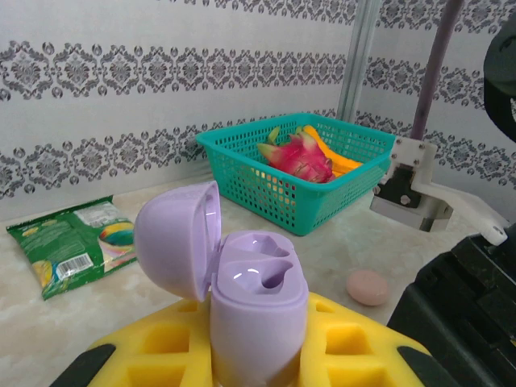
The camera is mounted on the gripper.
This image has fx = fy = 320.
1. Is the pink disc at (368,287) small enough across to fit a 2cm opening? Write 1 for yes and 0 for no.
0
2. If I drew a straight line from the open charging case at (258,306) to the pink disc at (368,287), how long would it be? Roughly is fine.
It's about 0.35m.
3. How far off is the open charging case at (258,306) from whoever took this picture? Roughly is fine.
0.06m, roughly.
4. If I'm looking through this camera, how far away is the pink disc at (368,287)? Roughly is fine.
About 0.37m from the camera.
